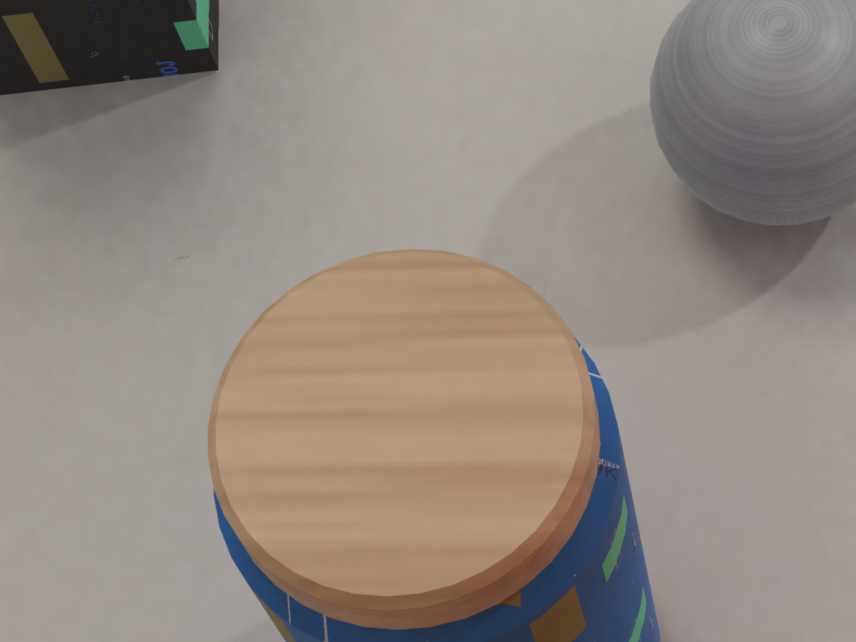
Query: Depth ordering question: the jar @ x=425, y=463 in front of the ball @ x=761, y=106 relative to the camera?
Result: Yep.
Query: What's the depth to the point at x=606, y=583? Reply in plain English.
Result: About 46.1cm.
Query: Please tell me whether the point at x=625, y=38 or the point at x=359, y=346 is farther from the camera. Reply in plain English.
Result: The point at x=625, y=38, I'd say.
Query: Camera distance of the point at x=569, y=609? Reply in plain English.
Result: Somewhere near 44.8cm.
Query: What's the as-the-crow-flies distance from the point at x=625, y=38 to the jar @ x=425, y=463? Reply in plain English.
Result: They're about 24.6cm apart.
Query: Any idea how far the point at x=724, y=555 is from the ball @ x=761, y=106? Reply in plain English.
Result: Around 11.1cm, point to point.
